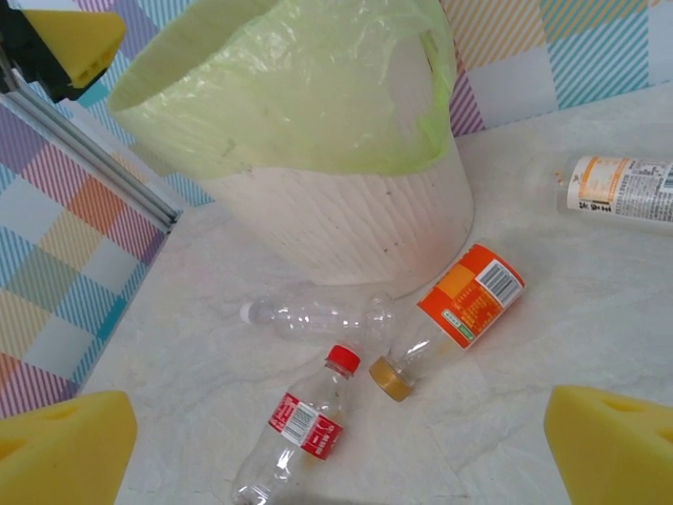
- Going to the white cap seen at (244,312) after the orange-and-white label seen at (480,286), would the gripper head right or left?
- Left.
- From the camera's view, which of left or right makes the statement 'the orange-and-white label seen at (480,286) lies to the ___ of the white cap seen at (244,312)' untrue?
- Left.
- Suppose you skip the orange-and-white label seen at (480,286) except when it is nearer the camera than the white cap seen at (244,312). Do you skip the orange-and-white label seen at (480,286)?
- No.
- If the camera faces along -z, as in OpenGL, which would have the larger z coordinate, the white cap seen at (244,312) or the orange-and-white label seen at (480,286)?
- The orange-and-white label.
